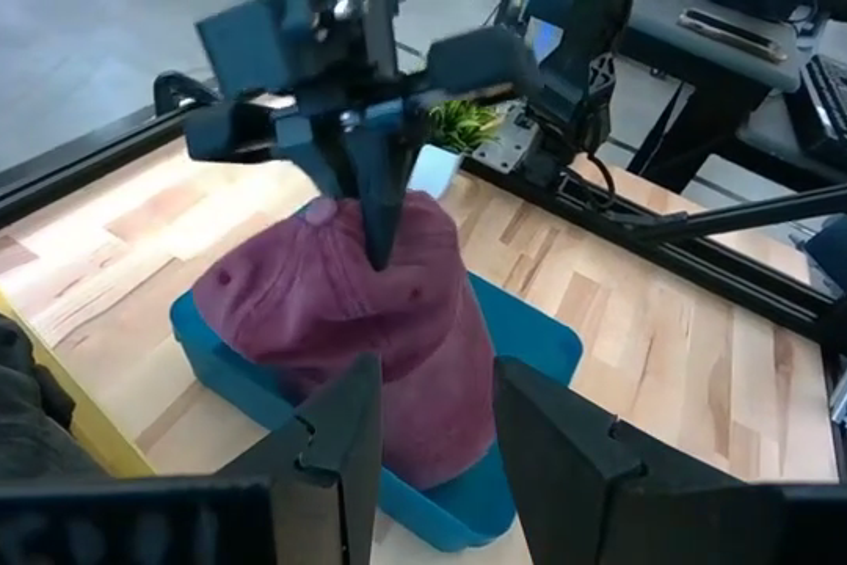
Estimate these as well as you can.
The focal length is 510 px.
To reach the blue bin at 472,501, does the hat at 297,303 need to go left or right, judging by the image?
=> right
I need the gripper to get closer to the blue bin at 472,501. In the image, should it go down or up?
=> down
In the direction the gripper is pointing, would moving 30 cm take the fingertips beyond the blue bin at 472,501? (Y/N)
=> Y
Looking at the frame, which way is the hat at 297,303 from the blue bin at 472,501, up or down?
=> up
